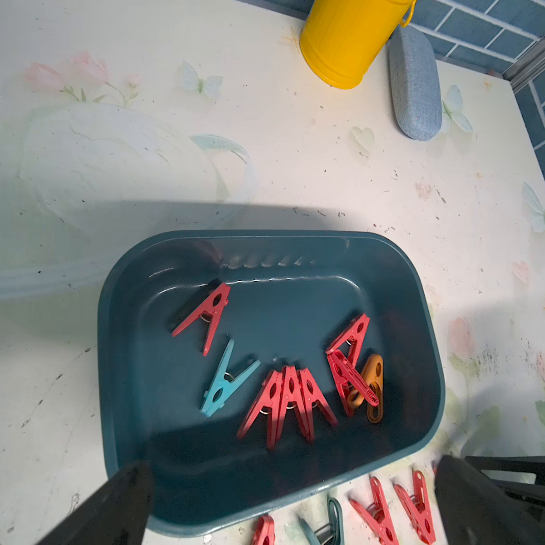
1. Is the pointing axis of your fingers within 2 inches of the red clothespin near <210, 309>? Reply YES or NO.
NO
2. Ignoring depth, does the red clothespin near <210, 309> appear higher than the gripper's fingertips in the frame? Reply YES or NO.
YES
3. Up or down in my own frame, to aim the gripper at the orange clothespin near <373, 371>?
down
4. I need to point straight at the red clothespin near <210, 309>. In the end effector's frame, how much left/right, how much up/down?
left by 0.066 metres, down by 0.036 metres
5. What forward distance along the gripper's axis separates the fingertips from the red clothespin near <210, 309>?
around 0.147 metres
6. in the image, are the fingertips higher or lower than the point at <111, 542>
higher
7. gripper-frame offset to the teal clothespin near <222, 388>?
left by 0.054 metres, down by 0.081 metres, forward by 0.113 metres
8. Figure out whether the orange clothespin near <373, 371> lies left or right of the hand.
right
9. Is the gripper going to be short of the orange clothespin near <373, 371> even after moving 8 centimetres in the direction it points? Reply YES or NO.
YES
